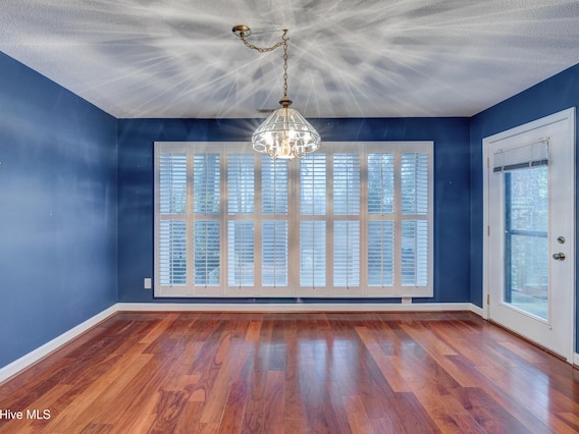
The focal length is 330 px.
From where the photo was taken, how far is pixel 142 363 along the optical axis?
2.69 metres

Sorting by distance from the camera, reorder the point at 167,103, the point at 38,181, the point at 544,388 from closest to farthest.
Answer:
the point at 544,388
the point at 38,181
the point at 167,103

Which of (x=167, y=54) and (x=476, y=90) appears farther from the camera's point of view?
(x=476, y=90)

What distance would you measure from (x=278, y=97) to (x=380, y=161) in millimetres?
1507

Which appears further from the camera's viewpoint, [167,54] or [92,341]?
[92,341]

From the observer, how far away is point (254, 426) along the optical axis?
1.91m

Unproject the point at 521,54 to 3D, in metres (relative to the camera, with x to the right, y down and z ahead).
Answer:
(1.74, -1.22, 2.48)

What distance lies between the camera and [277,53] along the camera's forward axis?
95.9 inches

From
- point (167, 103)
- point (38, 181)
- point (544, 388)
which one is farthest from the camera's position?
point (167, 103)

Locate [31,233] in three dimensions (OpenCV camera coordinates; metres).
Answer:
(-2.15, 0.14, 2.69)

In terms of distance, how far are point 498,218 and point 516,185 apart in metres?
0.40

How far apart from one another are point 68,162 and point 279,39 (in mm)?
2387

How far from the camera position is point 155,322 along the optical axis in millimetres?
3668

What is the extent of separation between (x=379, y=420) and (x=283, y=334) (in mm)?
1469

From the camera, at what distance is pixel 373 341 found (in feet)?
10.3

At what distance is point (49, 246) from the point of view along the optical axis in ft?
9.53

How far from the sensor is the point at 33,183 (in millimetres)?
2709

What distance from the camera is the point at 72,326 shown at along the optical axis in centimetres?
321

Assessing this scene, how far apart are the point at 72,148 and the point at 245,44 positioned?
2.14 meters

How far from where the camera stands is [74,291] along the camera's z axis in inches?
128

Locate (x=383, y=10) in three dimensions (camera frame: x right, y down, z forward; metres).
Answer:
(0.56, -1.23, 1.95)

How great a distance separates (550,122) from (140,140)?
14.2 ft
